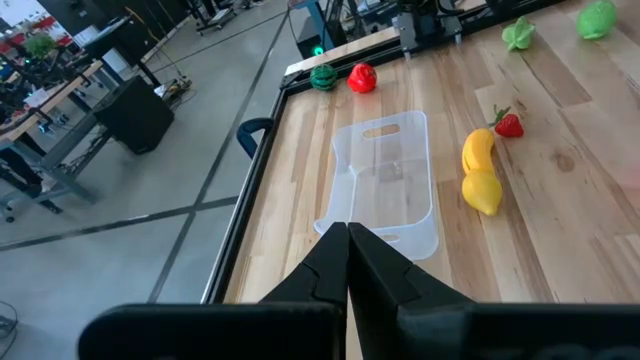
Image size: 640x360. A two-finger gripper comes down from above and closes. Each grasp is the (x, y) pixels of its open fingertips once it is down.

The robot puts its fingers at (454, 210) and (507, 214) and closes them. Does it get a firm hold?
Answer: No

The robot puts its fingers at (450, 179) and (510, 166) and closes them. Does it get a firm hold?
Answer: Yes

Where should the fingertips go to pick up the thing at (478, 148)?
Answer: [[455, 175], [503, 171]]

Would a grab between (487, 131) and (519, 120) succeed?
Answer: Yes

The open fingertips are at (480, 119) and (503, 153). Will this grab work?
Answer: No

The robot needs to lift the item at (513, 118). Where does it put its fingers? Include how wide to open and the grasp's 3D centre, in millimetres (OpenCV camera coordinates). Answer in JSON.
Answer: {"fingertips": [[484, 130], [525, 120]], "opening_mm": 55, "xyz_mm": [262, -83, 464]}

